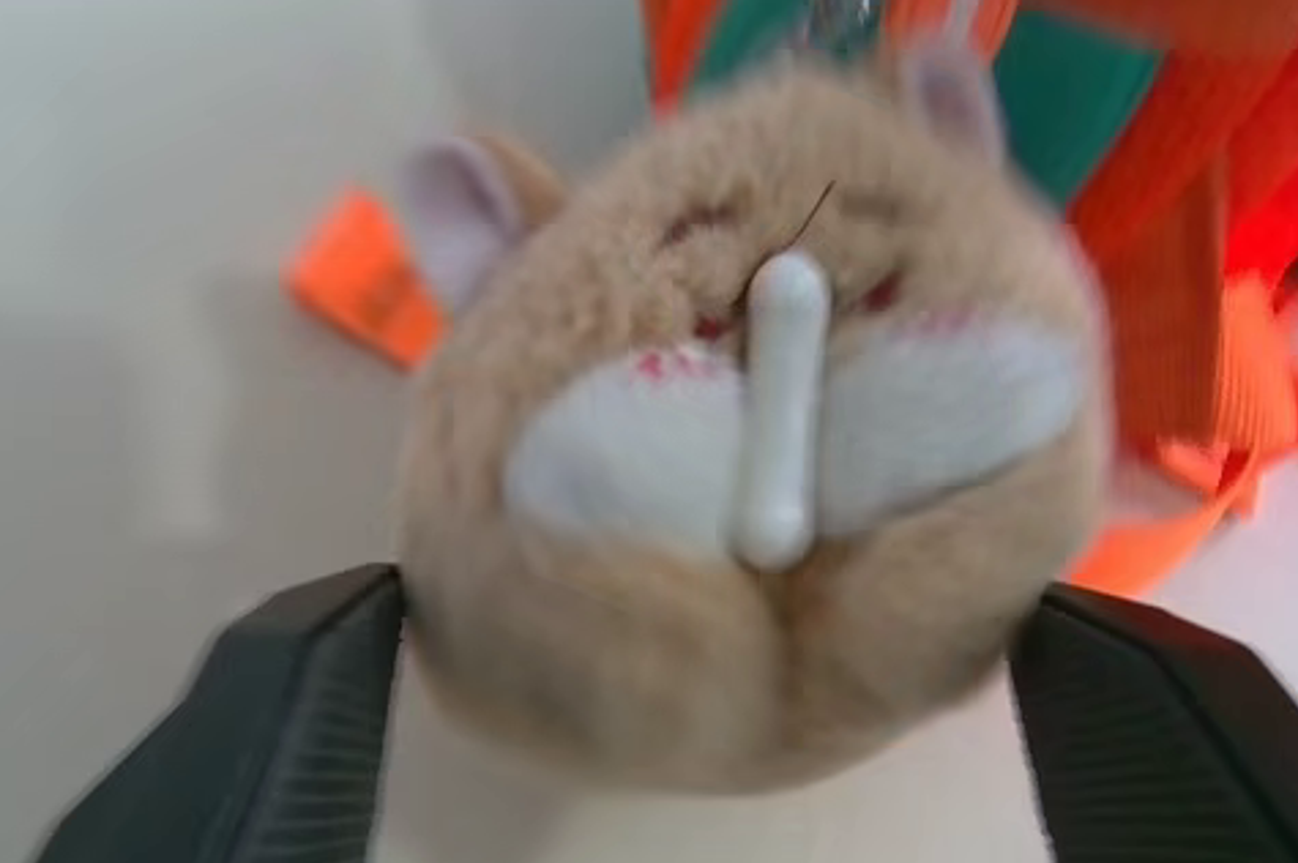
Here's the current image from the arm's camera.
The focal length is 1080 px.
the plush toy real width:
2.4 inches
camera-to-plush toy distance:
3.5 inches
